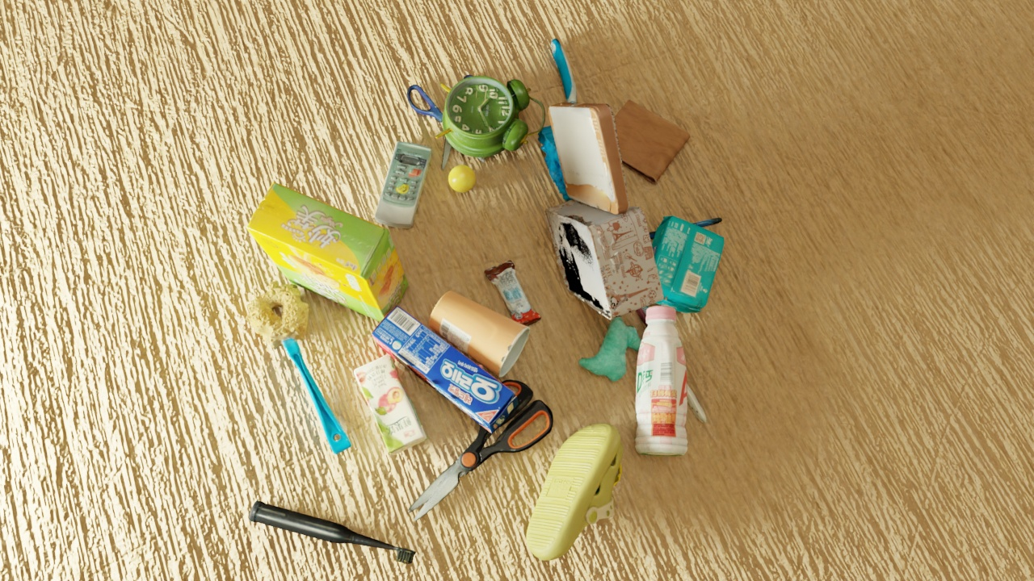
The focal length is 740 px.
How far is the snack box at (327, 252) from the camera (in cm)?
95.5
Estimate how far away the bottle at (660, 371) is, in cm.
98.9
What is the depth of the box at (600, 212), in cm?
95.9
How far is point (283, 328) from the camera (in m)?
0.974
